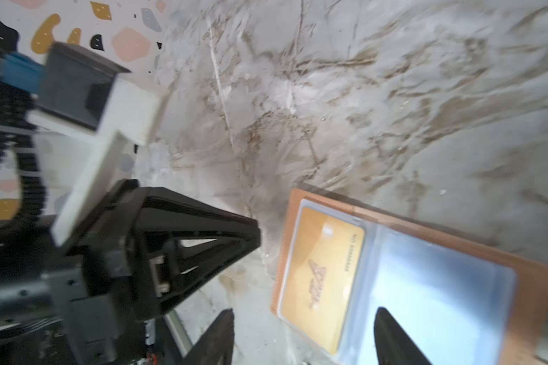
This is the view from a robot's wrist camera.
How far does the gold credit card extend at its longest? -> Approximately 8.7 cm
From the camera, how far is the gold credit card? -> Approximately 17.5 cm
